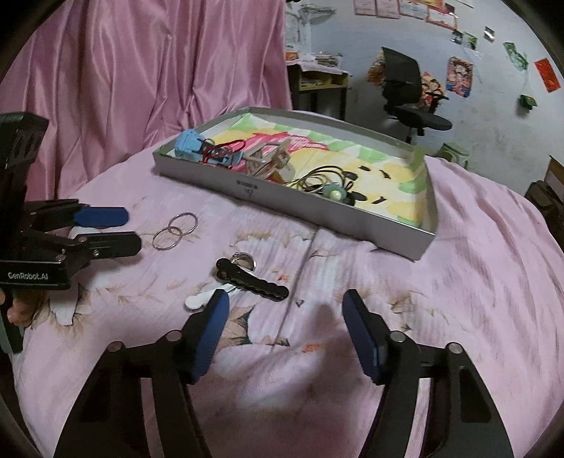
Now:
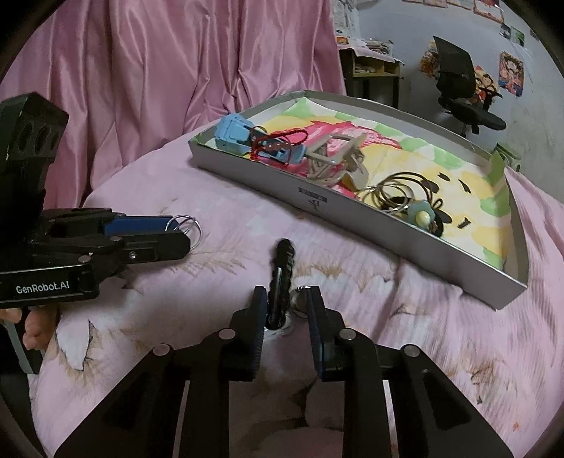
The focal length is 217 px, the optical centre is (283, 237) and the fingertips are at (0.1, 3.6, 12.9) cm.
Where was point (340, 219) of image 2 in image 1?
[269, 202]
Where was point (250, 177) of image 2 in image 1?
[201, 177]
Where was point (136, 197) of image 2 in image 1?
[108, 199]
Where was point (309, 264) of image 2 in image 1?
[246, 233]
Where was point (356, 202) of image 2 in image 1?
[277, 185]
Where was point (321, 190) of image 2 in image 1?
[252, 180]
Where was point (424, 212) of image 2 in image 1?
[336, 191]
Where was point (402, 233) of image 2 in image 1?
[316, 205]
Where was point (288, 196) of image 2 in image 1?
[230, 189]
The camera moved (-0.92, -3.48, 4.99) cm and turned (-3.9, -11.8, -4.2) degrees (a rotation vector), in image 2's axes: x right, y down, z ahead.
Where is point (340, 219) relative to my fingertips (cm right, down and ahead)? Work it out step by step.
In image 1: (269, 202)
Lens distortion: small
With the camera's turn undone = (269, 202) rotated by (3.9, 11.8, 4.2) degrees = (317, 187)
Shift in y = 187 - 219 = -32 px
Pixels from centre = 187 - 237 = -50 px
Depth = (focal length · move down - pixels from centre · move ahead) / shift = (217 · (-3.48) - (-50) · 4.99) / (-32) = (-755.16 - (-249.5)) / (-32) = -505.66 / (-32) = 15.8 cm
Right of the camera = (x - centre x) · depth / focal length = (340 - 283) · 15.8 / 217 = 4.2 cm
Down from the camera = (y - centre y) · depth / focal length = (219 - 237) · 15.8 / 217 = -1.3 cm
Offset = (right, down, depth) - fingertips = (4.2, -1.3, 15.8) - (0.1, 3.6, 12.9) = (4.1, -4.9, 2.9) cm
Between the fingers? no
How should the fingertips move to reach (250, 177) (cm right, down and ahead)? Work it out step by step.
In image 1: (201, 177)
Lens distortion: too large to triangulate
Estimated depth ≈ 18.0 cm
Right of the camera ≈ -2.8 cm
Down from the camera ≈ -5.2 cm
Offset = (right, down, depth) - fingertips = (-2.8, -5.2, 18.0) - (0.1, 3.6, 12.9) = (-2.9, -8.8, 5.1) cm
Between the fingers? no
